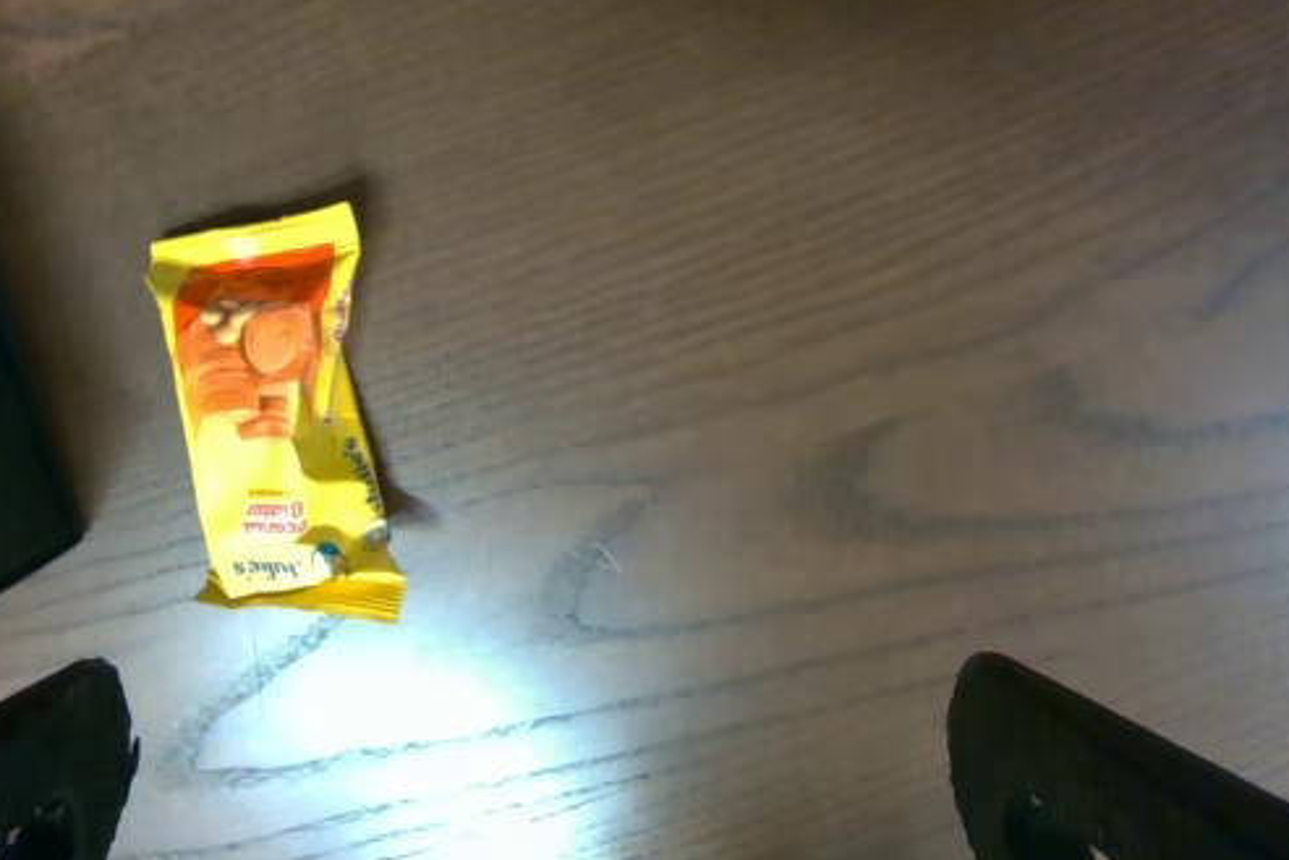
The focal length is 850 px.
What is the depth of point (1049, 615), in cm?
27.7
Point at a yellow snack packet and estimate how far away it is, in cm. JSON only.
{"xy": [252, 283], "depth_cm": 24.0}
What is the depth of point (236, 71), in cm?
25.0
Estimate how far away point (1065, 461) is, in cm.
26.9
